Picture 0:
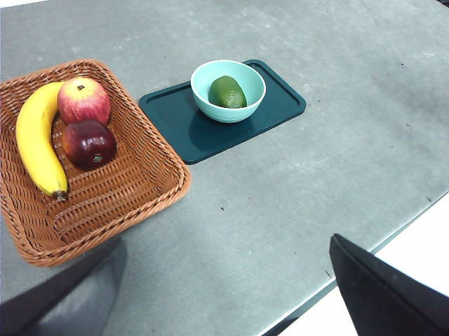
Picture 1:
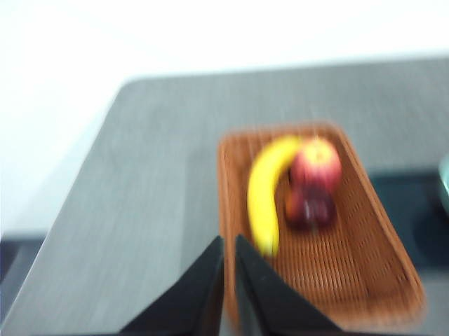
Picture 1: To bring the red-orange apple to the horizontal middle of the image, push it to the left.
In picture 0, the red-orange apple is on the left.
